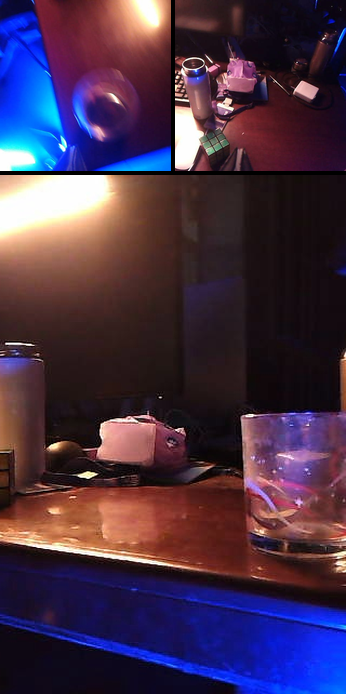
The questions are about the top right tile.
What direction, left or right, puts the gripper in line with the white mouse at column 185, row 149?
left
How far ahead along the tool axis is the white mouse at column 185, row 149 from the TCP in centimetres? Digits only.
23.1
